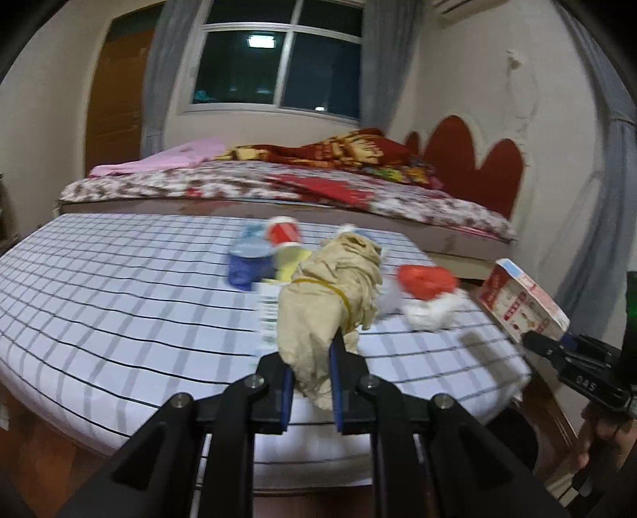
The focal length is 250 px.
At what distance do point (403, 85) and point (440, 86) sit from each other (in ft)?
1.459

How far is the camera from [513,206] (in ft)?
2.720

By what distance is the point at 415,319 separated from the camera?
0.303 metres

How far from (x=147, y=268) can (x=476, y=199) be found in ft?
4.769

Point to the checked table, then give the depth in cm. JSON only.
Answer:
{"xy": [120, 287], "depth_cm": 28.1}

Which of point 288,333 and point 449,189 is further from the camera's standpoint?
point 449,189

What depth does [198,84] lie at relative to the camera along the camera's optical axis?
4.907 ft

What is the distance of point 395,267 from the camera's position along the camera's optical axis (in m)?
0.463

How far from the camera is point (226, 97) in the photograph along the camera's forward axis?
63.94 inches

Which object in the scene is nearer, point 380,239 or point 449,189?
point 380,239

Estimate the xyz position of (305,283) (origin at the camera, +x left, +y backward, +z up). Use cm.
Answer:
(0.3, -11.9, -0.5)

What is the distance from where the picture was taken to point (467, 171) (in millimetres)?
1137

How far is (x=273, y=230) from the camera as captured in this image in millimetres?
408

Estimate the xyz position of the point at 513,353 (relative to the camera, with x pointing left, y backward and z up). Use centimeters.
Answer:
(-30.1, -25.5, -12.1)

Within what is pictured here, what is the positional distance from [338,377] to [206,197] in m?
0.662

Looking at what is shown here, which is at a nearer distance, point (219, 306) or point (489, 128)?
point (219, 306)

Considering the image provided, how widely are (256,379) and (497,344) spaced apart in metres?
0.366

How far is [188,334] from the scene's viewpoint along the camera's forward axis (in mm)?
241
